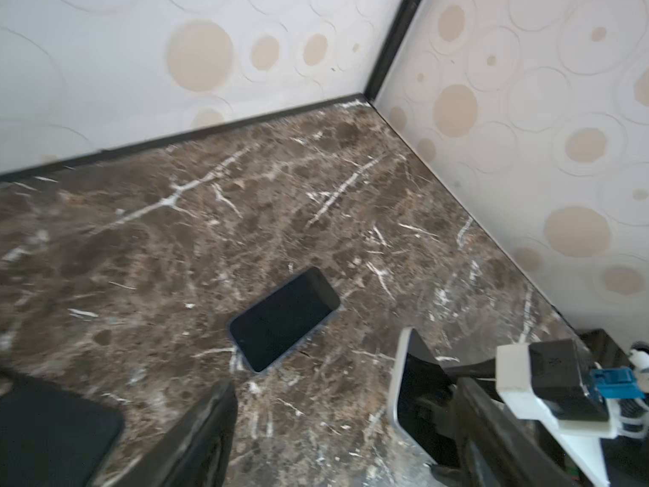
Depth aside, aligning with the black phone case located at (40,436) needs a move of twenty-seven centimetres to the left and eighteen centimetres down.
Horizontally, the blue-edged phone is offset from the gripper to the left.
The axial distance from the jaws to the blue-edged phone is twenty-two centimetres.
